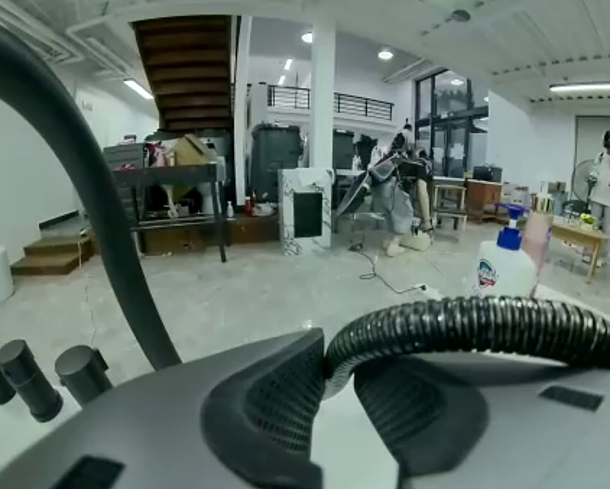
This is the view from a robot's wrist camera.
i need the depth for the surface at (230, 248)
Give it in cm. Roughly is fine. Approximately 225 cm
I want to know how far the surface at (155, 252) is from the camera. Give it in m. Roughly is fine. Approximately 2.12 m
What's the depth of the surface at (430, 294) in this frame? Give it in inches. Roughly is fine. Approximately 52 in
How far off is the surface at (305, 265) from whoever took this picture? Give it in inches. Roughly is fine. Approximately 73 in
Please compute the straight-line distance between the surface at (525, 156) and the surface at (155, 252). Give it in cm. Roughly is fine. Approximately 728 cm
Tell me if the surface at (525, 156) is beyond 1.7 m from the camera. Yes
